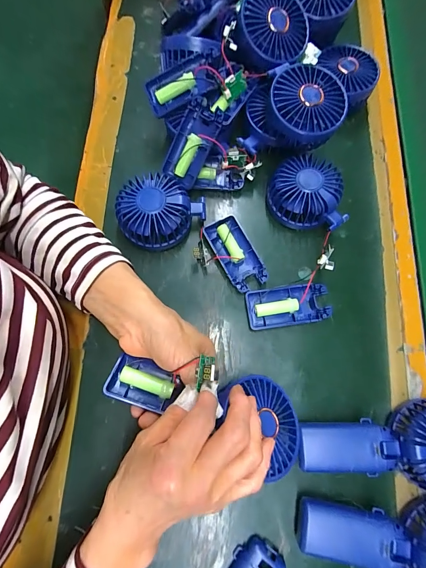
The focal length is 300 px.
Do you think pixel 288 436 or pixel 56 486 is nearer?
pixel 288 436

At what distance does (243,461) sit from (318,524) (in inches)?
5.78

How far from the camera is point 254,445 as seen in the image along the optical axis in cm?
20.4

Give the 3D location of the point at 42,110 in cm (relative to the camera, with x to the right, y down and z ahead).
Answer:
(-87.1, -88.5, 155.3)

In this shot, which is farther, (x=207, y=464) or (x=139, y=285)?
(x=139, y=285)

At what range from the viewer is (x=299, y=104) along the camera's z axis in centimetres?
32.6

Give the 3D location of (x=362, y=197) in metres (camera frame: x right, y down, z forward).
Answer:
(0.196, -0.112, 0.388)

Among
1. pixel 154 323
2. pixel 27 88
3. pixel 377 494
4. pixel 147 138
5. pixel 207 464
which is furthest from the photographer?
pixel 27 88

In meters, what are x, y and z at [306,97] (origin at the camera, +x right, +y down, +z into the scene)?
(0.102, -0.203, 0.327)

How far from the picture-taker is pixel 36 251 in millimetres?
292

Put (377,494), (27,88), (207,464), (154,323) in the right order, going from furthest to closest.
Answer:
(27,88) → (377,494) → (154,323) → (207,464)

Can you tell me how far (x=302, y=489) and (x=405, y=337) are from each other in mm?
203

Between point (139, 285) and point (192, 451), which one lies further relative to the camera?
point (139, 285)

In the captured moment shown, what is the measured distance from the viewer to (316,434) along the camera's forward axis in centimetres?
28.9

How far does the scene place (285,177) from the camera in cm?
34.8

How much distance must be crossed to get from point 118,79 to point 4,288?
37.1 centimetres

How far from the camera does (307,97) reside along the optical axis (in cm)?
32.7

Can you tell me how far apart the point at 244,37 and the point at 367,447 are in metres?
0.452

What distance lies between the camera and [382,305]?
13.70 inches

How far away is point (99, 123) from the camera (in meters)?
0.417

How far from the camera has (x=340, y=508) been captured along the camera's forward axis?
0.272 m

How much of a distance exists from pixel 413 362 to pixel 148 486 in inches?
12.22

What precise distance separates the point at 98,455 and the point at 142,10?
62.2 centimetres
